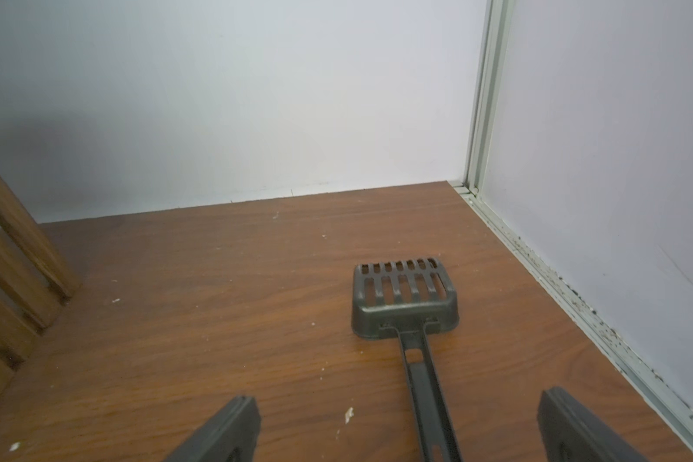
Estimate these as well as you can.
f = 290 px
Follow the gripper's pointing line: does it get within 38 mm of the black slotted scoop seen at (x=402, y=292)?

No.

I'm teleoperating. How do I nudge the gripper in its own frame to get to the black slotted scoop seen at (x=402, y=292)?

10 mm right / 68 mm down / 154 mm forward.

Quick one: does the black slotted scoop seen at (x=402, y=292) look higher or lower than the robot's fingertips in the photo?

Higher.

